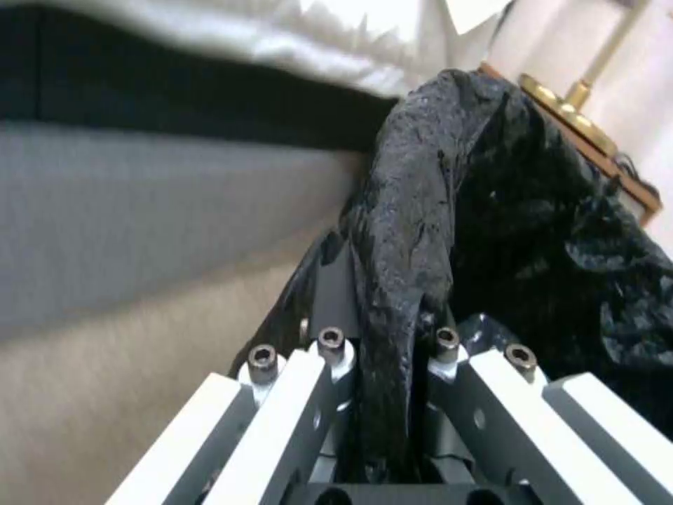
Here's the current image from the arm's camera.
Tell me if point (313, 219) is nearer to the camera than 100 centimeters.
yes
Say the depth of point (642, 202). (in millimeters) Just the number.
578
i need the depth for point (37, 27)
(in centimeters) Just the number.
27.5
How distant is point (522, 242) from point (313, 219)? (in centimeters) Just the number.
62.2
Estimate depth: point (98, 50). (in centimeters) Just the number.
31.3
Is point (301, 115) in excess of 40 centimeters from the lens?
yes
